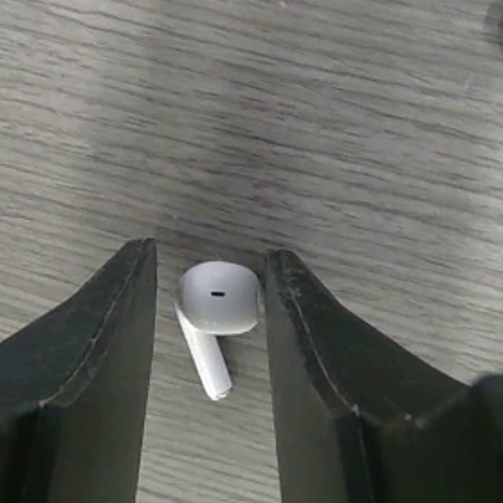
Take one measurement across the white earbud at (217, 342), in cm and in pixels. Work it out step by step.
Physical span ~ 3.0 cm
Opposite edges: (217, 262), (217, 399)
Apparent span = 399 - 262 = 137 px
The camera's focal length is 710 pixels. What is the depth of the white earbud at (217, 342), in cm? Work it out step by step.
Distance = focal length * physical span / apparent span = 710 * 3.0 / 137 = 15.5 cm
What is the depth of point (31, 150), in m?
0.155
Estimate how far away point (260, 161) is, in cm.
14.8
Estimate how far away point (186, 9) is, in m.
0.145
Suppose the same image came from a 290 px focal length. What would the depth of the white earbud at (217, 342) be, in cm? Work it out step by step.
Distance = focal length * physical span / apparent span = 290 * 3.0 / 137 = 6.4 cm
